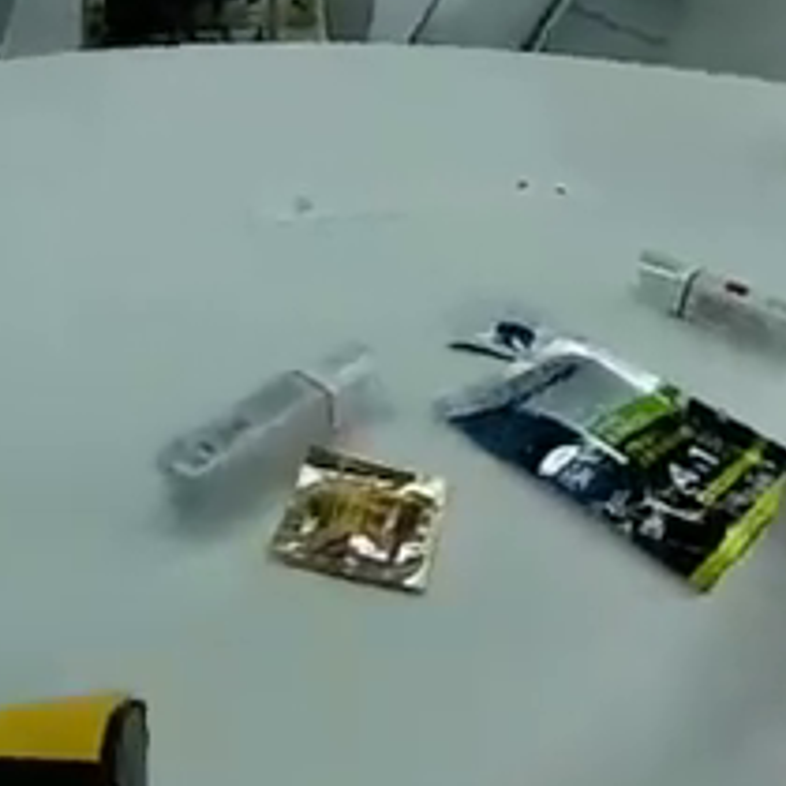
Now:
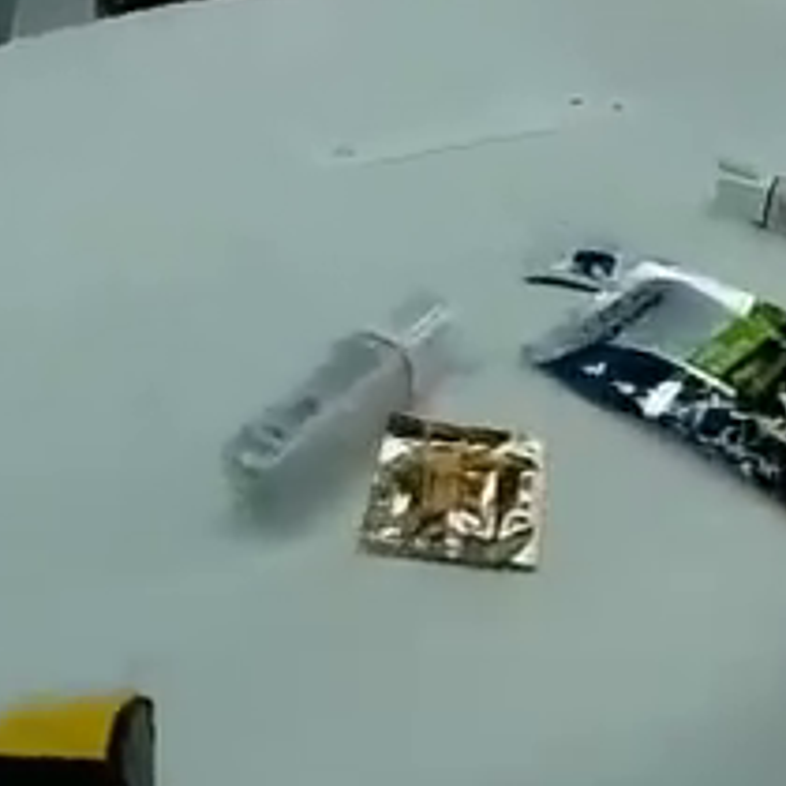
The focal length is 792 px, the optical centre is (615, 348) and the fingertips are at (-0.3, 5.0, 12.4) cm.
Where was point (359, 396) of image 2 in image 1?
[286, 420]
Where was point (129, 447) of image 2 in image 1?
[71, 447]
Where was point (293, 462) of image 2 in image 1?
[219, 473]
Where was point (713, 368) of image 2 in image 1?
[609, 437]
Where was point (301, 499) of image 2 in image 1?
[221, 507]
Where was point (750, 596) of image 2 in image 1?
[626, 644]
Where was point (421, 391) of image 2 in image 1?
[341, 428]
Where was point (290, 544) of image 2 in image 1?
[206, 549]
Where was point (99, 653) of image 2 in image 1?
[27, 626]
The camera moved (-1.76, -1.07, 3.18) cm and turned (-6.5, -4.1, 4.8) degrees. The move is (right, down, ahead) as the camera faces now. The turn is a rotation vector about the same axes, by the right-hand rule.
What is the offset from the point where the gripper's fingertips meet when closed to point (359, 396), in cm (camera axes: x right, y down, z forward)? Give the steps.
Same point in image 1: (286, 420)
Lens distortion: too large to triangulate
Depth ≈ 28.8 cm
Right of the camera ≈ -9.7 cm
Down from the camera ≈ 1.8 cm
Offset = (right, down, depth) − fingertips = (-9.7, 1.8, 28.8) − (-0.3, 5.0, 12.4) = (-9.4, -3.2, 16.4) cm
If I closed now, would that point be between the fingertips? no
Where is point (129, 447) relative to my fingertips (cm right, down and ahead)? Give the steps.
Same point in image 1: (71, 447)
Lens distortion: too large to triangulate
Depth ≈ 27.8 cm
Right of the camera ≈ -19.9 cm
Down from the camera ≈ 4.0 cm
Offset = (right, down, depth) − fingertips = (-19.9, 4.0, 27.8) − (-0.3, 5.0, 12.4) = (-19.6, -1.0, 15.4) cm
If I closed now, would that point be between the fingertips? no
